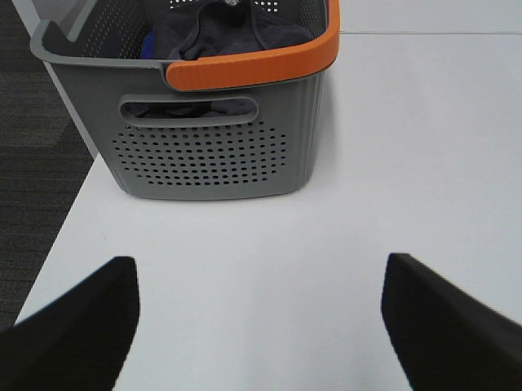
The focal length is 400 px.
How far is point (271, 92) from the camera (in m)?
0.338
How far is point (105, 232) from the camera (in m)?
0.441
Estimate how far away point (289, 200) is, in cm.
45.8
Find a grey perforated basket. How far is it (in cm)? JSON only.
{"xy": [256, 154], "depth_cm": 39.8}
